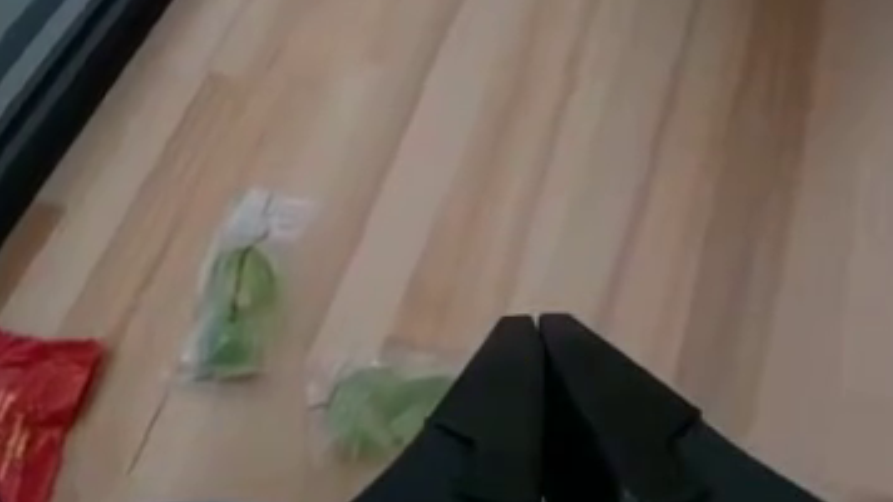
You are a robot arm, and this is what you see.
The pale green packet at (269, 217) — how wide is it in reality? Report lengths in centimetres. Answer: I'd say 2.8 centimetres.
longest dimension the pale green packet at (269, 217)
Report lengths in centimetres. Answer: Probably 6.8 centimetres.
